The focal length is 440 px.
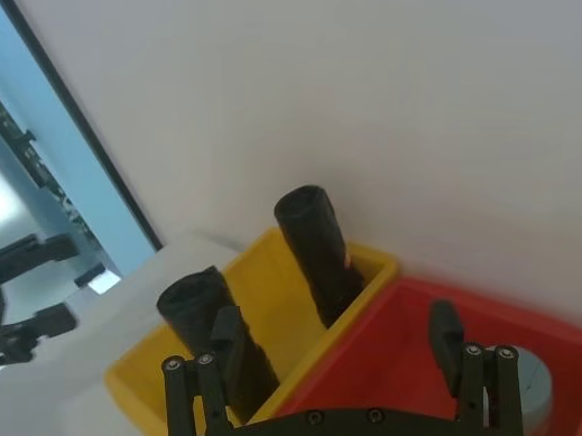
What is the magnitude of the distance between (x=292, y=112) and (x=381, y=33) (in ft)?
0.43

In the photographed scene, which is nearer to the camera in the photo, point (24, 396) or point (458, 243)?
point (458, 243)

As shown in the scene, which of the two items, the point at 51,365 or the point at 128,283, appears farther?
the point at 128,283

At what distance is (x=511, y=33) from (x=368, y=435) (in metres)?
0.22

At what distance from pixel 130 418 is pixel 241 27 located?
1.102 feet

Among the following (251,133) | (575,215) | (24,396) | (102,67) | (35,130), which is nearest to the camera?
(575,215)

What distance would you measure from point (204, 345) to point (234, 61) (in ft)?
0.84

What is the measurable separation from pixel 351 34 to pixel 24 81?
0.91m

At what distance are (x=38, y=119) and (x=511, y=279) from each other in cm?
112.4

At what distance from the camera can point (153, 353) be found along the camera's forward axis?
1.428ft

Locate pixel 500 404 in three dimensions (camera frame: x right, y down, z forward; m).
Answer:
(0.062, 0.055, 0.125)

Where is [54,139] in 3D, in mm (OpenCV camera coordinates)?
(-572, -189, 1106)

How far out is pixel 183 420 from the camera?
0.416 ft

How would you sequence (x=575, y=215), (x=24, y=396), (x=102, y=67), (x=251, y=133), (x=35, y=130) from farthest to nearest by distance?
(x=35, y=130) → (x=102, y=67) → (x=24, y=396) → (x=251, y=133) → (x=575, y=215)

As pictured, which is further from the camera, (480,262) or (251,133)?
(251,133)

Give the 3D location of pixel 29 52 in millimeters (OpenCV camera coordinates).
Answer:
(-461, -294, 815)

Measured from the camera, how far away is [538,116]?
9.55 inches

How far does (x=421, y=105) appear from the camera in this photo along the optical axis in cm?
29.8

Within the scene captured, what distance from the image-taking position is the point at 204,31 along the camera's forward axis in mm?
419

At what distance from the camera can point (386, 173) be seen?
360mm

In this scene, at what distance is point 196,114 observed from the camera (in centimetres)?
52.4

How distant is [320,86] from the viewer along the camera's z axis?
14.06 inches

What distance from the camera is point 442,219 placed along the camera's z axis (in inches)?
13.57
